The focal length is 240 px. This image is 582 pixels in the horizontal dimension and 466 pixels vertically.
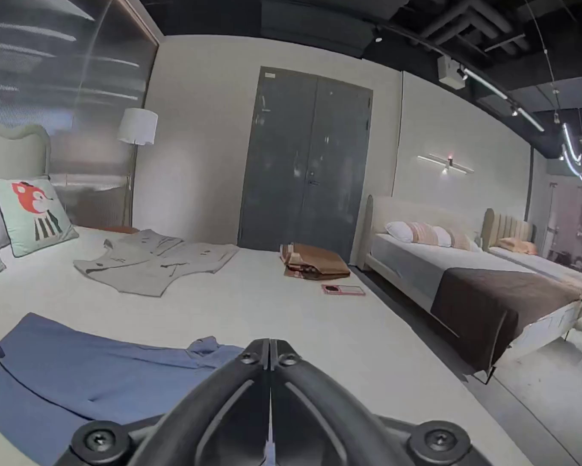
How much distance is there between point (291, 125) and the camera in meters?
2.704

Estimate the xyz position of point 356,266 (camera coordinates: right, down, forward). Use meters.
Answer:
(0.865, 0.437, 3.120)

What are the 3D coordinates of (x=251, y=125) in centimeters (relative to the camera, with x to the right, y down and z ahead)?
(-45.1, -126.0, 263.6)

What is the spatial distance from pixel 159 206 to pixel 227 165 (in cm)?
95.8

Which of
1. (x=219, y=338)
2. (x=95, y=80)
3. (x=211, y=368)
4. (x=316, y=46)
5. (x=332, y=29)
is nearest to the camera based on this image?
(x=211, y=368)

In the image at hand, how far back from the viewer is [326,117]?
8.999ft

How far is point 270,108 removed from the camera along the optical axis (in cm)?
262.9

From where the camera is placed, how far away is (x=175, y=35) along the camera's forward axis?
223.9 cm

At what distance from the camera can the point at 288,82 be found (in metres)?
2.589

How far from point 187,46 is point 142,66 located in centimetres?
64.2

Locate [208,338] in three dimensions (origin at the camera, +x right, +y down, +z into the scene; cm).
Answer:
(-16.8, 21.7, 45.1)

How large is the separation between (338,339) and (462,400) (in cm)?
34.3

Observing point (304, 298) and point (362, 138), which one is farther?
point (362, 138)

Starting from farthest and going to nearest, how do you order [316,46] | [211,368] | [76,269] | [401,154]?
1. [401,154]
2. [316,46]
3. [76,269]
4. [211,368]

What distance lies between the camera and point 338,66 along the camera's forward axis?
2.616 metres

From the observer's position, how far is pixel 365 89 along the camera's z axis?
272.0 centimetres

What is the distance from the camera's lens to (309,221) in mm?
2969

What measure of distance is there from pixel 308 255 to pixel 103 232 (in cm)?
113.3

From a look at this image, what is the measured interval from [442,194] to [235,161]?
2.922m

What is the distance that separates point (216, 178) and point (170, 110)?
3.404 ft

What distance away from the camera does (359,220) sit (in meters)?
3.053

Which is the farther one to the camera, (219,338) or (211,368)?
(219,338)

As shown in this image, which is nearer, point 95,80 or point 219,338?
point 219,338
